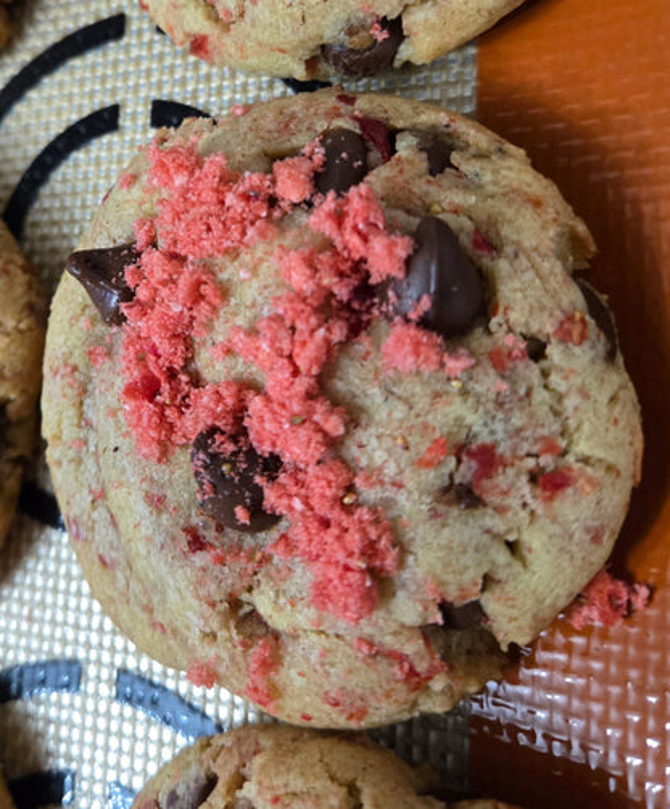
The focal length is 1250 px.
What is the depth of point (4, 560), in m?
0.200
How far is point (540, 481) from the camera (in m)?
0.144
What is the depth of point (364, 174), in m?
0.150
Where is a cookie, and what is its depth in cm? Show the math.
Position in the image: (339, 405)
Edges: (285, 100), (387, 719)
Size in pixels = √((387 - 285)² + (719 - 100)²) = 627 px
Actual size ≈ 7.4 cm
Distance = focal length × actual size / size in pixels = 1250 × 7.4 / 627 = 14.8 cm
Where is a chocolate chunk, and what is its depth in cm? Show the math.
Position in the image: (438, 282)
Edges: (425, 216), (450, 336)
Size in pixels = √((450 - 425)² + (336 - 216)²) = 123 px
Actual size ≈ 1.3 cm
Distance = focal length × actual size / size in pixels = 1250 × 1.3 / 123 = 13.2 cm
